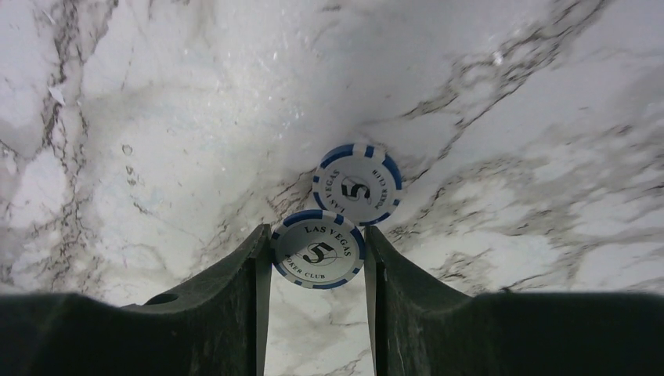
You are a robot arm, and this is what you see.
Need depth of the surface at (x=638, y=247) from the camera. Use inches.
About 6.1in.
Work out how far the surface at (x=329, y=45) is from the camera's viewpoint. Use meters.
About 0.128m.
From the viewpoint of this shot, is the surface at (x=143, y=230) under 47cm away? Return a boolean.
True
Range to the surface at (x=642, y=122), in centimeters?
About 12.6cm.
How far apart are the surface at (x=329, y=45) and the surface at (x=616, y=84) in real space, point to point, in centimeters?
About 10.5cm.
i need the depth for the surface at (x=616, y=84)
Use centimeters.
About 12.1cm.
